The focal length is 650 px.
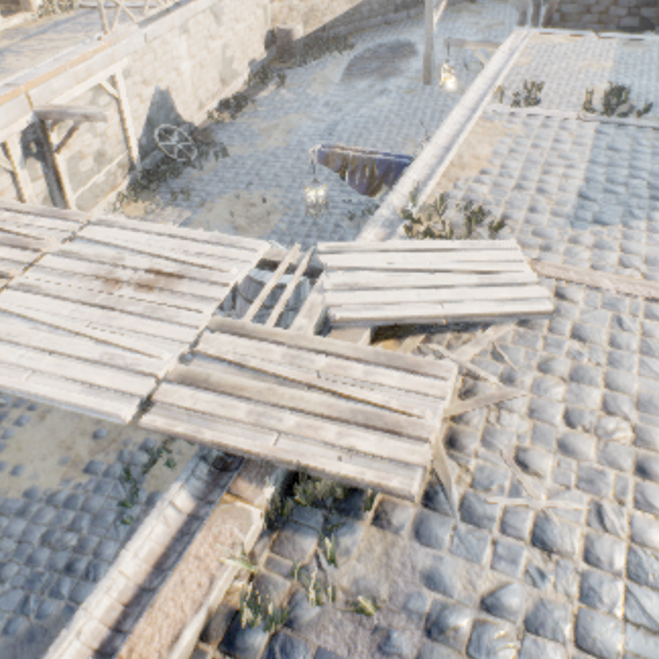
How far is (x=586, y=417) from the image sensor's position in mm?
4982

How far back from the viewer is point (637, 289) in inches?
239

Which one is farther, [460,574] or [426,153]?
[426,153]

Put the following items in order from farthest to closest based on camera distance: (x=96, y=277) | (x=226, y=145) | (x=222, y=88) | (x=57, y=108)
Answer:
(x=222, y=88), (x=226, y=145), (x=57, y=108), (x=96, y=277)

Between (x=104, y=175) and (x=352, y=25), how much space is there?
14.9 meters

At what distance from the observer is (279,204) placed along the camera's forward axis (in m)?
14.2

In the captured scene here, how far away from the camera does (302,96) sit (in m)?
19.3

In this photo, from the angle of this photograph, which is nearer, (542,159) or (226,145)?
(542,159)

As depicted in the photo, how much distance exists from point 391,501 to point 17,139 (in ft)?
32.5

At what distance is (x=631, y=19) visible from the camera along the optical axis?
52.1 ft

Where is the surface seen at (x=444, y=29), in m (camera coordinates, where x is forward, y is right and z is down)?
(24.52, 4.66, -12.15)

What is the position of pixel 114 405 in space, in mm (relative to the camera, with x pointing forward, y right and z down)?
(4892, -1548, 504)

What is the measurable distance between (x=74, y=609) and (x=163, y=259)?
4002 mm

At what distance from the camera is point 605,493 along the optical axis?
178 inches

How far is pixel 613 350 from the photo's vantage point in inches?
216

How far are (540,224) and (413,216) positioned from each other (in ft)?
4.50

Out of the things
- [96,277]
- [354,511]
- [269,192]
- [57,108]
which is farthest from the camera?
[269,192]

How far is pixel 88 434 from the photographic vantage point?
9.50 m

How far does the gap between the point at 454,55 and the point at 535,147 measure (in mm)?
15300

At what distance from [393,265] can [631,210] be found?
3.03m

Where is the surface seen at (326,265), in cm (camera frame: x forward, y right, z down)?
(612, -3, -64)

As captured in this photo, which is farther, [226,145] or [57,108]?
[226,145]

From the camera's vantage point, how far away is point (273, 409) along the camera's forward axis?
4.86 metres
